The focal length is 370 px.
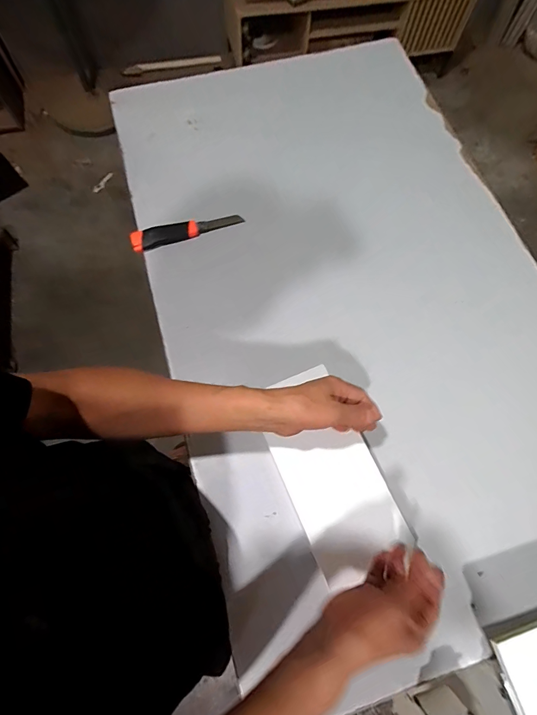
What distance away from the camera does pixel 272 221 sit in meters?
0.741

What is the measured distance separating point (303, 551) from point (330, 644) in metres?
0.175

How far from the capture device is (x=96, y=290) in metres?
1.630

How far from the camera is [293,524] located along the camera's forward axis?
0.537m

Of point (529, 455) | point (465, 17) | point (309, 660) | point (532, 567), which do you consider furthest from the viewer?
point (465, 17)

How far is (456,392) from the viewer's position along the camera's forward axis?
26.89 inches

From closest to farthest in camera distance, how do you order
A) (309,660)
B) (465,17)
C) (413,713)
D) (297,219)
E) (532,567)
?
1. (309,660)
2. (532,567)
3. (297,219)
4. (413,713)
5. (465,17)

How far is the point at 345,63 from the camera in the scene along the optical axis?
33.08 inches

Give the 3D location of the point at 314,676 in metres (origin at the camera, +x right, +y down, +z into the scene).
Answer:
(0.043, 0.294, 0.341)

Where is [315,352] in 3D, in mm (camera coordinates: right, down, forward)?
(83, -9, 643)

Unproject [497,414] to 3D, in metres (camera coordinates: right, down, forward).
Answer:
(0.410, 0.101, 0.660)

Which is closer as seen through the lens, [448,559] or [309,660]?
[309,660]

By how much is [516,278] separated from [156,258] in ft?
2.202

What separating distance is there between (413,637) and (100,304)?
5.406 feet

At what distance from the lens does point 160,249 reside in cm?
71.0

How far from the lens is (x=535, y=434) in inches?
25.05

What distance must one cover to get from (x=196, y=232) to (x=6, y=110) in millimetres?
1952

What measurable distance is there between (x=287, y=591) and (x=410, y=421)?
347 mm

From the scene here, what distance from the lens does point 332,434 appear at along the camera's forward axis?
1.808 ft

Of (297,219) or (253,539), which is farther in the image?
(297,219)

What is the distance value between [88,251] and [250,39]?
4.229 ft

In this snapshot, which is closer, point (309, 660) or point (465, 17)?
point (309, 660)

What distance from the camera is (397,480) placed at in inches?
21.59
